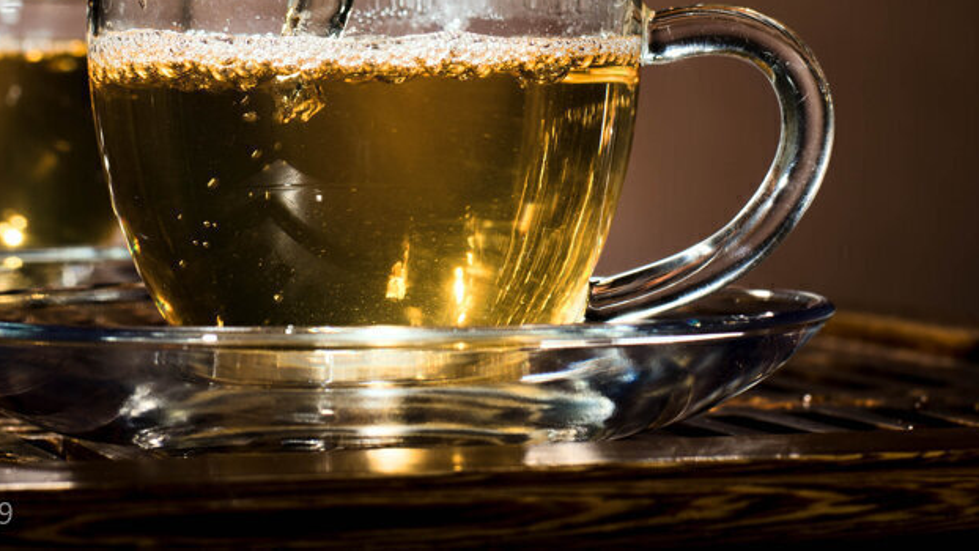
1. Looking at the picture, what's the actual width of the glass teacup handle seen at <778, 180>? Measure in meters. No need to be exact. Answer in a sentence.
The glass teacup handle seen at <778, 180> is approximately 0.03 m in width.
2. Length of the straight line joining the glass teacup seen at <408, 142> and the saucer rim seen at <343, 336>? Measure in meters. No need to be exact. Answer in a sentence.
The segment joining the glass teacup seen at <408, 142> and the saucer rim seen at <343, 336> has a length of 0.04 m.
